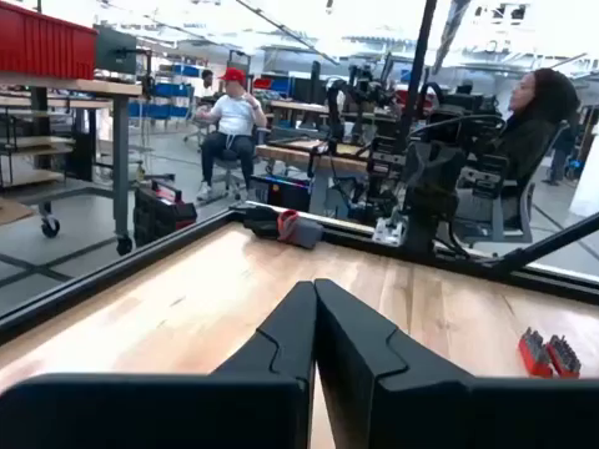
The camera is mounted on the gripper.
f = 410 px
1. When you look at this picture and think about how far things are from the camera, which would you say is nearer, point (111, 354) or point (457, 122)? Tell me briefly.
That would be point (111, 354).
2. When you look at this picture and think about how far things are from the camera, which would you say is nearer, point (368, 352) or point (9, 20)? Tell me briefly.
That would be point (368, 352).
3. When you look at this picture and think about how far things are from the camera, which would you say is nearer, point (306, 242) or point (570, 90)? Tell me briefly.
That would be point (306, 242).
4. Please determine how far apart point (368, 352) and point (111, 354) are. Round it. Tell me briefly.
Somewhere around 37 centimeters.
